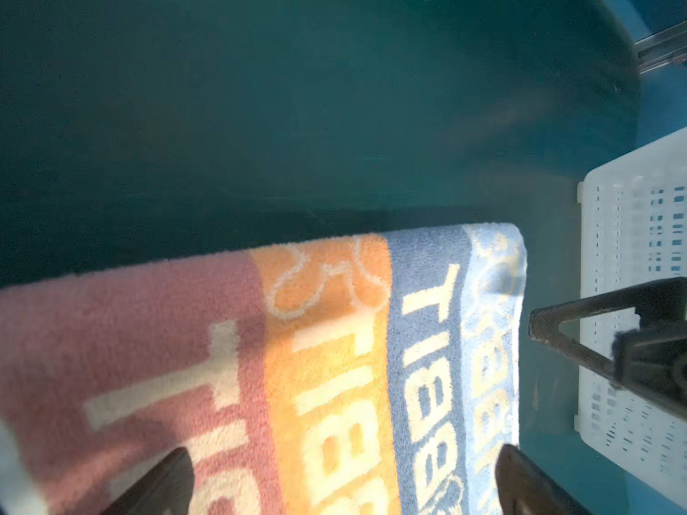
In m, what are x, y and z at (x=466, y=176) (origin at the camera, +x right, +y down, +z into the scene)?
(0.079, -0.048, 0.195)

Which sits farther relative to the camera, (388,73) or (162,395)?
(388,73)

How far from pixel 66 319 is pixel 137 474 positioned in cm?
4.8

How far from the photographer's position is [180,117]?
0.338 feet

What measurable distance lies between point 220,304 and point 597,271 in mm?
340

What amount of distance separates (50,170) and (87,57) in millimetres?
33

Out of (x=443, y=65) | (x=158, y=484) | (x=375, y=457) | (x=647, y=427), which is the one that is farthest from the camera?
(x=647, y=427)

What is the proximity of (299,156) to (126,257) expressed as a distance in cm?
7.1

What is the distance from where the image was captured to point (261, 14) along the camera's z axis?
11.8 cm

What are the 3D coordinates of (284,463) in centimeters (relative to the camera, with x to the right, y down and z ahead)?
(-2.3, 7.4, 11.5)

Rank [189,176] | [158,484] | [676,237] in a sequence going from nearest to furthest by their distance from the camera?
1. [158,484]
2. [189,176]
3. [676,237]

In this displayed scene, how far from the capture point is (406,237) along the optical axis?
0.469ft

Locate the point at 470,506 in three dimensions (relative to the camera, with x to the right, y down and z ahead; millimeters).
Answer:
(82, 149, 188)

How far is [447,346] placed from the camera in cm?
16.9

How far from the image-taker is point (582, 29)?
0.969 feet

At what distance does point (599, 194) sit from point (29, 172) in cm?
38.0

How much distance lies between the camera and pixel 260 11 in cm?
11.8

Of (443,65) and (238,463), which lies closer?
(238,463)

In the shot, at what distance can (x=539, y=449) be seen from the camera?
0.28 metres

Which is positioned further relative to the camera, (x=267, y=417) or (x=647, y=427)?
(x=647, y=427)

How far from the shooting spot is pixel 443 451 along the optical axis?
0.17 m

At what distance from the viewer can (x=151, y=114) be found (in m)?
0.10

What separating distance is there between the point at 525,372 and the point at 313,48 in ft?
0.88
